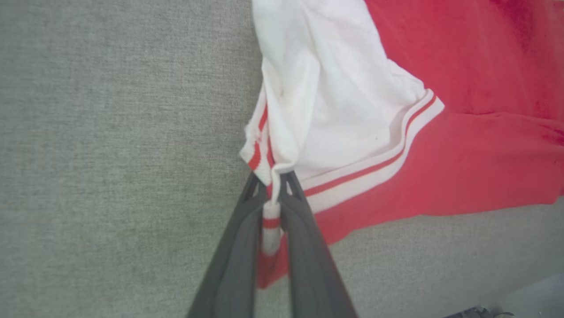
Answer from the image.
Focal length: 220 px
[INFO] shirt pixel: (464, 155)
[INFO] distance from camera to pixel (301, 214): 74 mm
